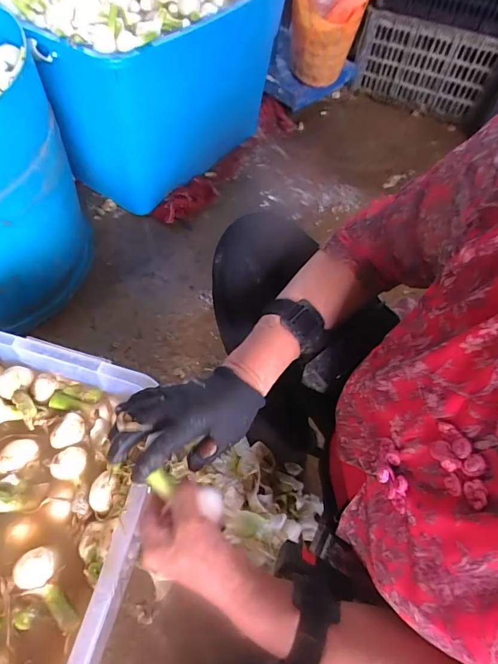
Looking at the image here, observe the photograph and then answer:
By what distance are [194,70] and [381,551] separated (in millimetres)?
1061

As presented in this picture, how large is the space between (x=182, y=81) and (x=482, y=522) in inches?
41.87

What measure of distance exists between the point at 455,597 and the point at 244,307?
1.150 feet

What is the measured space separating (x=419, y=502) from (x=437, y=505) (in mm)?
13

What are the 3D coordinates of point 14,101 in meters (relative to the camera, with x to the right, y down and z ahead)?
(-0.395, -0.382, 0.642)

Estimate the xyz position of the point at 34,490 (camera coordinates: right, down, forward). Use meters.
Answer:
(-0.279, 0.206, 0.467)

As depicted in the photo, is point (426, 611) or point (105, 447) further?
point (105, 447)

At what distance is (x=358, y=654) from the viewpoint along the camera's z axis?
278 millimetres

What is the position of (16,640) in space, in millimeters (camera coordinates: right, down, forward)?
(-252, 334, 378)

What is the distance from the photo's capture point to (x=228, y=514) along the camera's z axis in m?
0.617

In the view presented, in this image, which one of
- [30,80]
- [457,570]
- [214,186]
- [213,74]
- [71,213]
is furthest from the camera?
[214,186]

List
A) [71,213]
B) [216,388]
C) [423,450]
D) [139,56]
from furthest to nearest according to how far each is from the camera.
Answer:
[71,213] > [139,56] > [216,388] > [423,450]

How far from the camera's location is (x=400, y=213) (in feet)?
1.228

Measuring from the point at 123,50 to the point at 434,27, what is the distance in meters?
1.023

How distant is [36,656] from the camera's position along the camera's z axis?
372 millimetres

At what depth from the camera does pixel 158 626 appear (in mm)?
602

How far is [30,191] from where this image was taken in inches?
27.12

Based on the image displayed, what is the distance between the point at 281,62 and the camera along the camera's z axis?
1.437 meters

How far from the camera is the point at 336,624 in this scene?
29.2 centimetres

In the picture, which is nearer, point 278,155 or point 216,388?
point 216,388

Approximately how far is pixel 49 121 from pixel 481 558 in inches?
37.03

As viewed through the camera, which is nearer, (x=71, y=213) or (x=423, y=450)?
(x=423, y=450)

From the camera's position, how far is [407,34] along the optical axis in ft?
4.513
